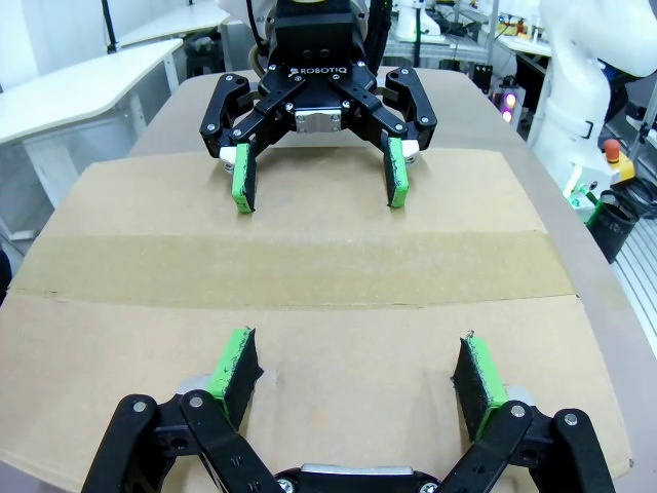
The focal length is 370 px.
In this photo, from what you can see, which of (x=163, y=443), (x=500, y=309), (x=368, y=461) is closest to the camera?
(x=163, y=443)

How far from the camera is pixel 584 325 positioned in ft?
0.494

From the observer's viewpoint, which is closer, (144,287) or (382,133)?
(144,287)

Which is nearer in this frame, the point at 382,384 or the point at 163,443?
the point at 163,443

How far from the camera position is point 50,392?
0.426 ft

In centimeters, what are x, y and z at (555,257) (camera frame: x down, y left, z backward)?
(0.3, -13.0, -18.6)

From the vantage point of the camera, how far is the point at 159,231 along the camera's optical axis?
0.207 m

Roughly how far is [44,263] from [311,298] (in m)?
0.177

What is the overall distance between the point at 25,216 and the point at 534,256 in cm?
188.0

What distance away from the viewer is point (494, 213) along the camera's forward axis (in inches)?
8.35

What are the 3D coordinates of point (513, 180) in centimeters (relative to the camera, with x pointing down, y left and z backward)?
(-5.0, -12.8, -23.4)

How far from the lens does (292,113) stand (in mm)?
232

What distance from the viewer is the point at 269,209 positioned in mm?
226

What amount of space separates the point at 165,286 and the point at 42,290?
0.088 meters

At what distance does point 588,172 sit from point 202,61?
250.8cm

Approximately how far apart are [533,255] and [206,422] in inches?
7.25

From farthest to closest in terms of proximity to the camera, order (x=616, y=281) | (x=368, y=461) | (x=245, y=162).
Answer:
(x=616, y=281) → (x=245, y=162) → (x=368, y=461)

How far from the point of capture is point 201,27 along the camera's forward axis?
130.2 cm

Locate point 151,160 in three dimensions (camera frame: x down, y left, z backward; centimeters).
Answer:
(-7.3, 14.3, -27.0)

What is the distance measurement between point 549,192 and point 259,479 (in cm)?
46.4

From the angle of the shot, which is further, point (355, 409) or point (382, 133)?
point (382, 133)

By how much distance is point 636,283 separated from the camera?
1.550 ft

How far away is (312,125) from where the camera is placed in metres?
0.238
